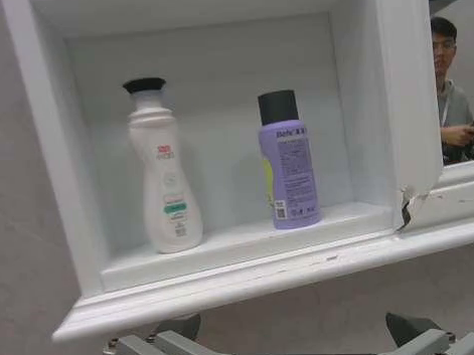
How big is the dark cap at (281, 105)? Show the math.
Physical span ≈ 3.2 cm
Edge pixels: (259, 110), (296, 103)
Span in the image = √((296 - 259)² + (110 - 103)²) = 38 px
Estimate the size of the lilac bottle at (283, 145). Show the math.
Physical span ≈ 11.9 cm
Edge pixels: (275, 91), (297, 227)
Span in the image = √((297 - 275)² + (227 - 91)²) = 138 px
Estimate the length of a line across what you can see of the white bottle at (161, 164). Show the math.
Physical span ≈ 14.5 cm
Edge pixels: (144, 79), (179, 250)
Span in the image = √((179 - 144)² + (250 - 79)²) = 175 px
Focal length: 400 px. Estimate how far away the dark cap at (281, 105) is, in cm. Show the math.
Distance from the camera = focal length · physical span / span in the image = 400 · 3.2 / 38 = 33.7 cm
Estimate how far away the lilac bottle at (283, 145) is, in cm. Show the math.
Distance from the camera = focal length · physical span / span in the image = 400 · 11.9 / 138 = 34.5 cm
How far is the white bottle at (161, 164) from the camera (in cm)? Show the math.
Distance from the camera = focal length · physical span / span in the image = 400 · 14.5 / 175 = 33.1 cm
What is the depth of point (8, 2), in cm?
27.2
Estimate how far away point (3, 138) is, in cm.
37.1
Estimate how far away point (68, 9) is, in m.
0.304
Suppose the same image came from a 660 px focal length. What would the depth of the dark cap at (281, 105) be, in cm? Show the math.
Distance from the camera = focal length · physical span / span in the image = 660 · 3.2 / 38 = 55.6 cm
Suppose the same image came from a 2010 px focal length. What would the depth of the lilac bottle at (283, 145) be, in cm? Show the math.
Distance from the camera = focal length · physical span / span in the image = 2010 · 11.9 / 138 = 173.3 cm
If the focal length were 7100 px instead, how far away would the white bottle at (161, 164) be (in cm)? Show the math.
Distance from the camera = focal length · physical span / span in the image = 7100 · 14.5 / 175 = 588.3 cm
